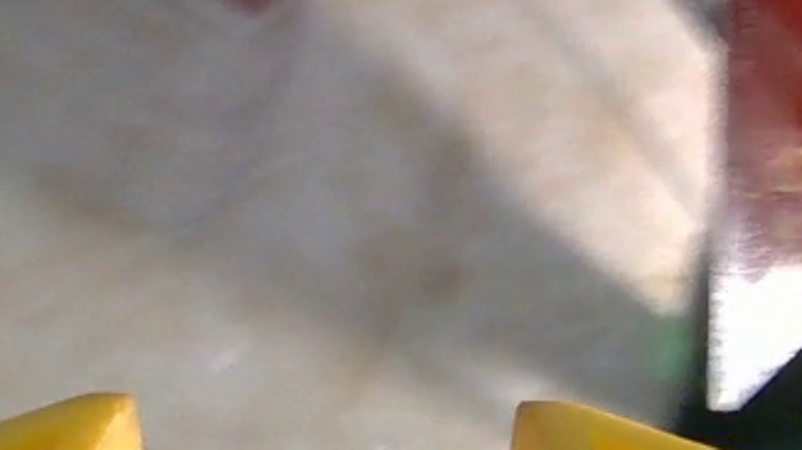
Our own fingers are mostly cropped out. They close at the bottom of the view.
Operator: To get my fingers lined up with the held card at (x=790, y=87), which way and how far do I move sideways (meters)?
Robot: Right 0.066 meters.
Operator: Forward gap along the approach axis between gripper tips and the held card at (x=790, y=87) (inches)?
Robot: Approximately 2.2 inches.
